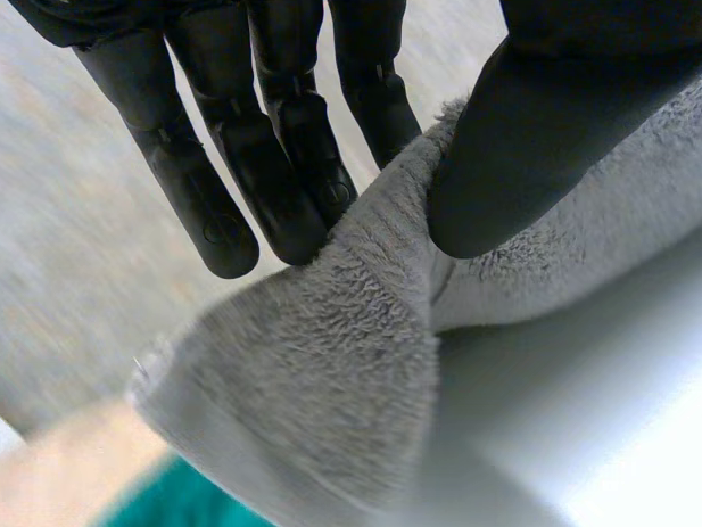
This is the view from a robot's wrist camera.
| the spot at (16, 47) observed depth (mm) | 530 |
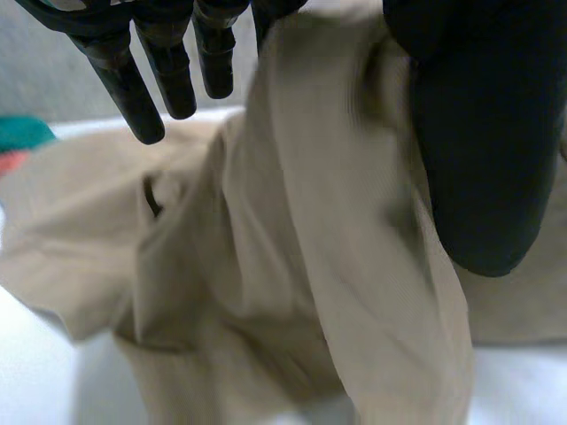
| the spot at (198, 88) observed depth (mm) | 734 |
